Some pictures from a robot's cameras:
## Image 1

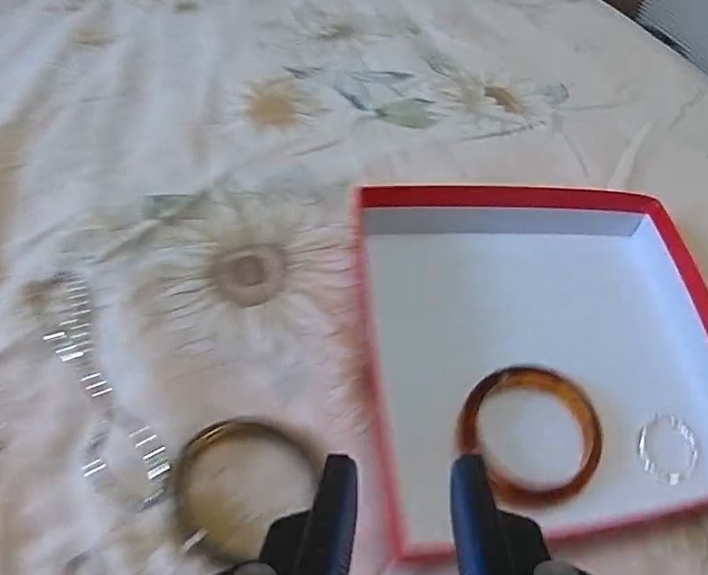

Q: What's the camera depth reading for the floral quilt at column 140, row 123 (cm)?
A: 46 cm
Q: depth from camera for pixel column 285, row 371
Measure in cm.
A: 29 cm
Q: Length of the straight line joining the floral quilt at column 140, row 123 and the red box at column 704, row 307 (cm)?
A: 47 cm
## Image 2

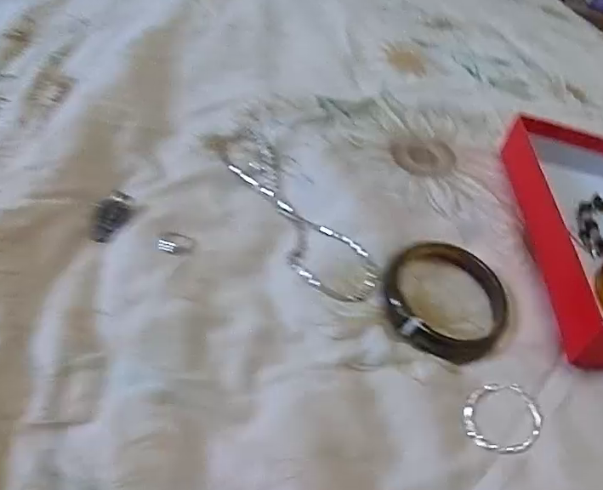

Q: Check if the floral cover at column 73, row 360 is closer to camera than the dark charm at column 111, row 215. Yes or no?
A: Yes
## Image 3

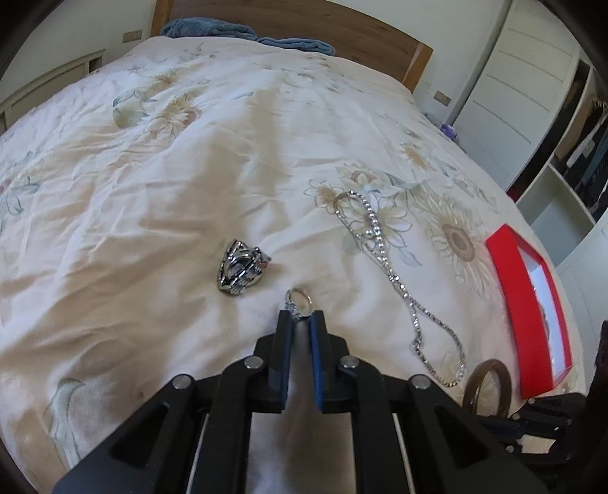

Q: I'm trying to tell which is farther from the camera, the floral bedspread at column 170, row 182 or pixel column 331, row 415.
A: The floral bedspread at column 170, row 182
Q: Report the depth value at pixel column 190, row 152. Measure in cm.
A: 14 cm
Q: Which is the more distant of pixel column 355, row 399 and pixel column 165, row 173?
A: Pixel column 165, row 173
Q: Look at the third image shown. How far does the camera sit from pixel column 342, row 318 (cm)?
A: 13 cm
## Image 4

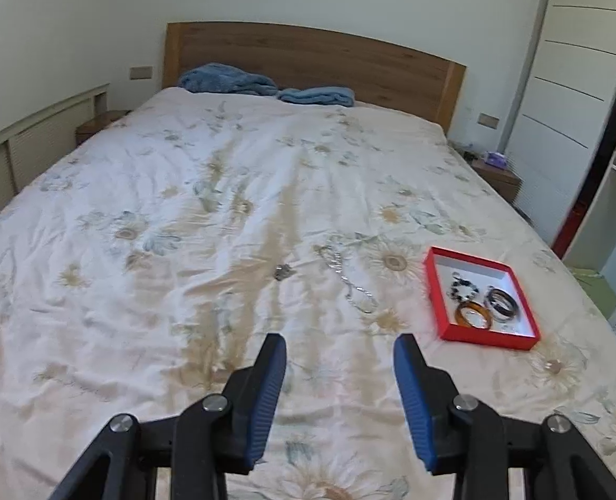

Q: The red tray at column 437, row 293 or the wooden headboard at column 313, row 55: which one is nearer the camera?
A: The red tray
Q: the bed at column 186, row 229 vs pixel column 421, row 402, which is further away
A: The bed at column 186, row 229
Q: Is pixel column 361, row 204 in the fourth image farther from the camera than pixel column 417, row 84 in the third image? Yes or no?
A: No
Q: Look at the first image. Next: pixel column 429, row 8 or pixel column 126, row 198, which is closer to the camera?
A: Pixel column 126, row 198
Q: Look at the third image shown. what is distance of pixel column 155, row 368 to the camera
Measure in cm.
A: 8 cm
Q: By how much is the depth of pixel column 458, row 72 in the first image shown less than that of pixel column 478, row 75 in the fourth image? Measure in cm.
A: 119 cm
